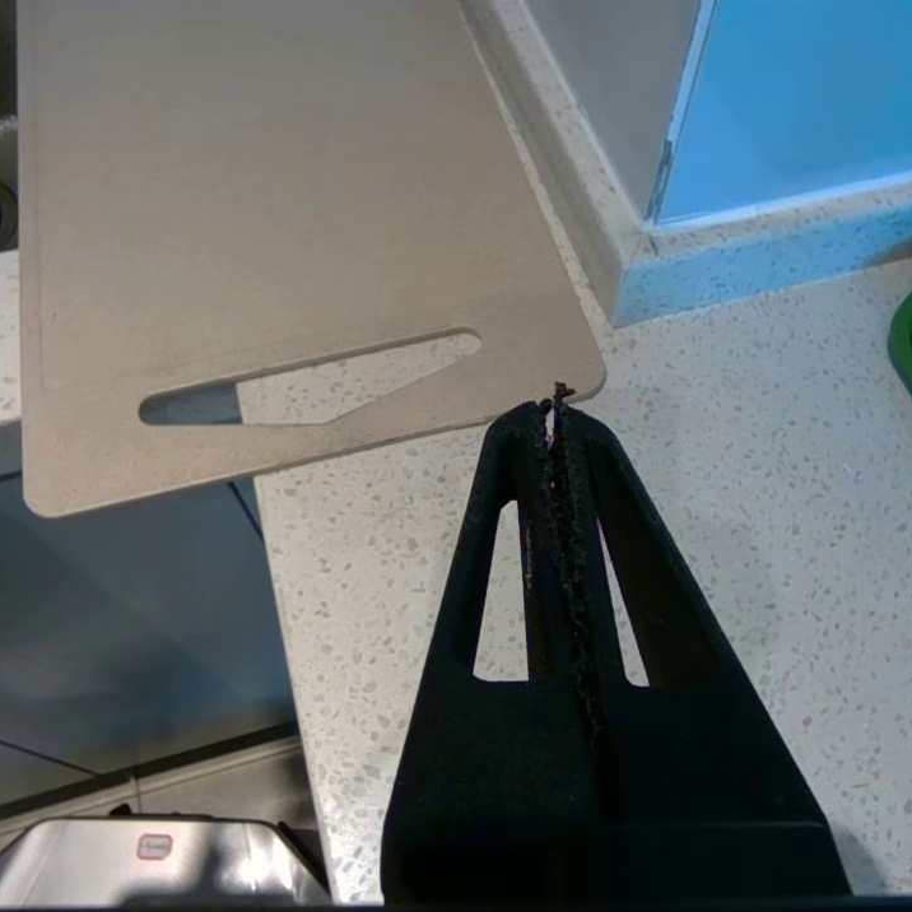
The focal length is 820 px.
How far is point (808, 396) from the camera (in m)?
0.377
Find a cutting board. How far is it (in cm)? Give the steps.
Location: (282, 220)
Edge pixels: (20, 258), (554, 247)
Apparent span = √((554 - 20)² + (258 - 247)²) = 534 px
Physical span ≈ 27.5 cm
Depth = focal length · physical span / apparent span = 820 · 27.5 / 534 = 42.2 cm
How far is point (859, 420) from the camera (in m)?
0.372
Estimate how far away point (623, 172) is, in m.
0.365
